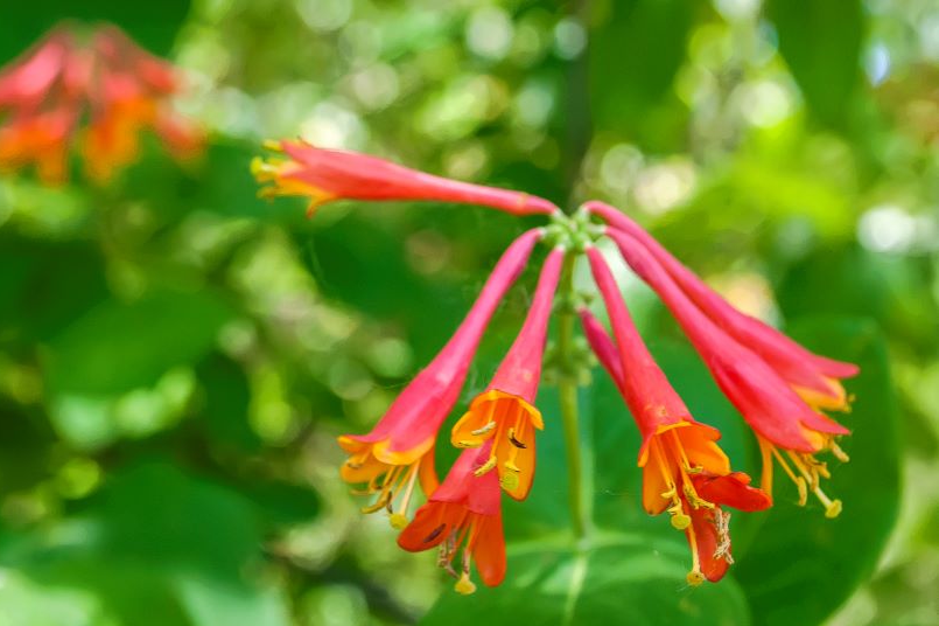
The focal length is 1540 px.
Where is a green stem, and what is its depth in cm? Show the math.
Location: (572, 397)
Edge pixels: (567, 250), (576, 537)
Size in the image = √((576 - 567)² + (537 - 250)²) = 287 px
True size ≈ 4.2 cm
Depth = focal length · true size / size in the image = 1540 · 4.2 / 287 = 22.5 cm
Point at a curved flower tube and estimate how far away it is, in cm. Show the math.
Location: (671, 442)
Edge pixels: (589, 250), (729, 565)
Size in the image = √((729 - 589)² + (565 - 250)²) = 345 px
True size ≈ 4.6 cm
Depth = focal length · true size / size in the image = 1540 · 4.6 / 345 = 20.5 cm
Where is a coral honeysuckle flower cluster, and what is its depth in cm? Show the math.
Location: (509, 398)
Edge pixels: (261, 193), (826, 468)
Size in the image = √((826 - 261)² + (468 - 193)²) = 628 px
True size ≈ 8.7 cm
Depth = focal length · true size / size in the image = 1540 · 8.7 / 628 = 21.3 cm
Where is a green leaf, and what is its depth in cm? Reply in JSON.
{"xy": [808, 540], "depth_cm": 24.3}
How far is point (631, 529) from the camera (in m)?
0.241
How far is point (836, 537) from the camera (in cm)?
24.3
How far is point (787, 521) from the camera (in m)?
0.244
